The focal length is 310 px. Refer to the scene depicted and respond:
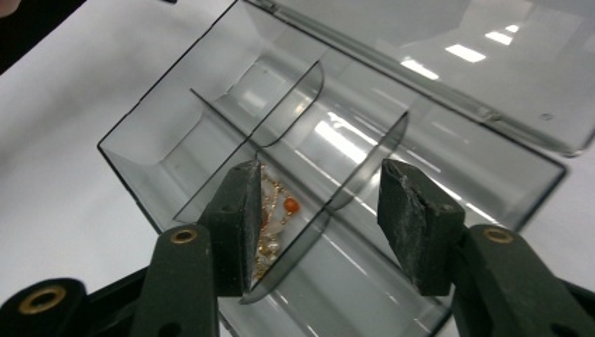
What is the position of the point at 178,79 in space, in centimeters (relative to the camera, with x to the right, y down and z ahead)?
(-7.0, -5.3, 18.1)

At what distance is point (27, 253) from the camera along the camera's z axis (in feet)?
0.73

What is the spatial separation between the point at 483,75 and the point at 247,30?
14.1cm

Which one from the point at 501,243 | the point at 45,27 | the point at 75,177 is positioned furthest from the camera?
the point at 45,27

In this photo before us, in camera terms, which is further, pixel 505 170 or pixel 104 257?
pixel 104 257

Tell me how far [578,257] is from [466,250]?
0.10 meters

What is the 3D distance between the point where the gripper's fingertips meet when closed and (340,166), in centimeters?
5.9

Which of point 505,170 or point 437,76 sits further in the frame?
point 437,76

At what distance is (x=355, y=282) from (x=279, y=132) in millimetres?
96

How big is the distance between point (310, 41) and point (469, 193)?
0.454 feet

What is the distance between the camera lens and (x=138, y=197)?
0.15 m

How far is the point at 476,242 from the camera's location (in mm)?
62

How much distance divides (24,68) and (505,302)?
438 mm

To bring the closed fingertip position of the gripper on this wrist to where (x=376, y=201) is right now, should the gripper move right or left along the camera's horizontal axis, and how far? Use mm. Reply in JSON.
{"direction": "right", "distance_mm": 32}

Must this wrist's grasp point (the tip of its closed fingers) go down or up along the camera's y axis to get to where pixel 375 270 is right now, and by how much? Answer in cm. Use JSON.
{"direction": "down", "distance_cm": 4.2}

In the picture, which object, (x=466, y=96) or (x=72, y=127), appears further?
(x=72, y=127)

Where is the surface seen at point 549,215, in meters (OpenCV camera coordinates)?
(0.112, 0.021, 0.135)

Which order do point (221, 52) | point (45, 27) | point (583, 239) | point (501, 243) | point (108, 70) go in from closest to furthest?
point (501, 243) < point (583, 239) < point (221, 52) < point (108, 70) < point (45, 27)

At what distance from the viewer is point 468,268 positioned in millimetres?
61

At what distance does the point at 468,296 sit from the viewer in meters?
0.06

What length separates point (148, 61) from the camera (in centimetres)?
25.8

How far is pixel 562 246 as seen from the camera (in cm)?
12.9

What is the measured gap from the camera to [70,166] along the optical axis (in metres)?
0.24

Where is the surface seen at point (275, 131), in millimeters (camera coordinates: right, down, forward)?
(-13, -23, 190)

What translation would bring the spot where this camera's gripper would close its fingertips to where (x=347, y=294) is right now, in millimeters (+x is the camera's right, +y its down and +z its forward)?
(15, 53, 33)

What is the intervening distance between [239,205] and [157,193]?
0.15m

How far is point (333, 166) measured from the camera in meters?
0.17
